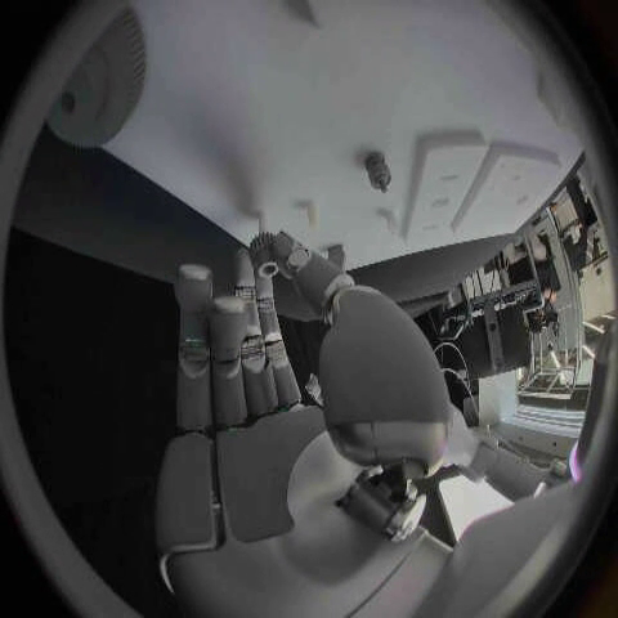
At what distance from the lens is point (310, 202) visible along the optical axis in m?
0.13

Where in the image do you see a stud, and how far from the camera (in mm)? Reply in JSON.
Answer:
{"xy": [376, 169], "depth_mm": 87}

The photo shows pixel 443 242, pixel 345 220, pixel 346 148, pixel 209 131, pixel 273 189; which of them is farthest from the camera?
pixel 443 242

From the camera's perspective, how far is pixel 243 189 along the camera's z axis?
0.11 m

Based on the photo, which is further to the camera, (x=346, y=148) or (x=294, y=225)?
(x=294, y=225)

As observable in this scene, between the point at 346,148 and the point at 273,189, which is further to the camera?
the point at 273,189

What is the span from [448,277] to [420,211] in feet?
1.18

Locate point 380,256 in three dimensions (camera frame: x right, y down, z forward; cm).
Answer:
(10.8, -5.8, 22.8)

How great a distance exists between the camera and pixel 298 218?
0.14 meters

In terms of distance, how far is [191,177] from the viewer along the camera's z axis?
0.09 metres

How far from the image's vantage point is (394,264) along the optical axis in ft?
0.87

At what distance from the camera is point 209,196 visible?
0.10 metres

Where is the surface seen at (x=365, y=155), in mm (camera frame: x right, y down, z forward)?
(38, -77, 89)

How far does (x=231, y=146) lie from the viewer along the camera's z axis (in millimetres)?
75

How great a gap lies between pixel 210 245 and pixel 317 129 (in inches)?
5.63

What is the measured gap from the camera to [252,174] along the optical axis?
0.10 m

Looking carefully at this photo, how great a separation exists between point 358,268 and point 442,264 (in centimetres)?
18.6

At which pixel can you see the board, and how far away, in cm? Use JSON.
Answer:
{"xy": [258, 116], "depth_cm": 6.4}

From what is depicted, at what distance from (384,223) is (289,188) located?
102 mm
